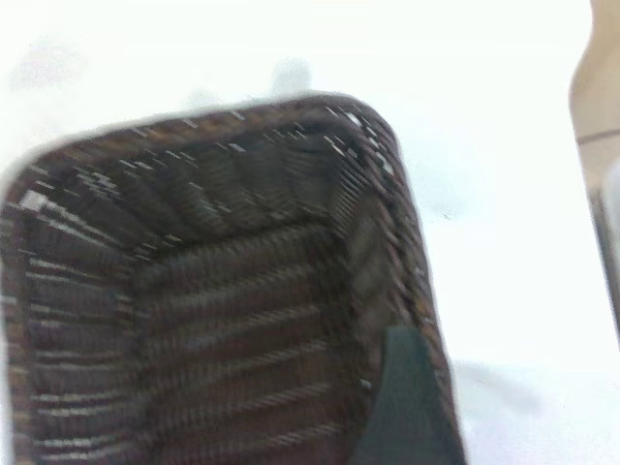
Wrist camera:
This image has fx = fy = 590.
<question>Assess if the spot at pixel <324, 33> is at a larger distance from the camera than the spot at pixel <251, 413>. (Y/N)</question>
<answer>Y</answer>
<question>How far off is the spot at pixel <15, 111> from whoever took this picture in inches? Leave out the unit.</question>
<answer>17.5</answer>
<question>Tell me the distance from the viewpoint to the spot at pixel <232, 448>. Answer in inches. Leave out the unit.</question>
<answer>13.9</answer>
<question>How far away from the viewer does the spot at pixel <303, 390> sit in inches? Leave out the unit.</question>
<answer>13.9</answer>
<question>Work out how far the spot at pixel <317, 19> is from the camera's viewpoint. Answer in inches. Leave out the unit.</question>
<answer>16.5</answer>
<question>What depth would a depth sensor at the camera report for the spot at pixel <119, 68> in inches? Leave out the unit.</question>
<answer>17.3</answer>
